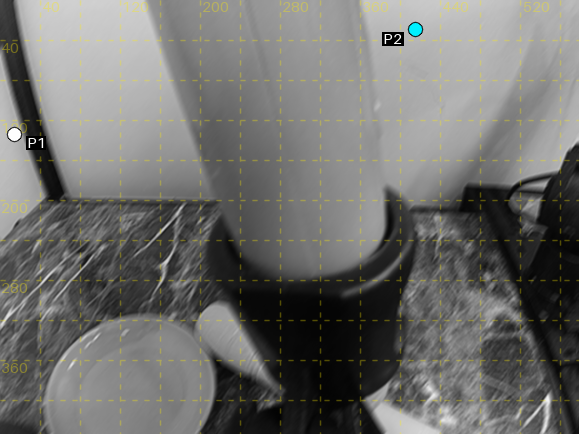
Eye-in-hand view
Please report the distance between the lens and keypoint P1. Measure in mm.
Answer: 492
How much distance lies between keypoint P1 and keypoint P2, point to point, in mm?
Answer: 651
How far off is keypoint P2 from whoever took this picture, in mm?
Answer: 389
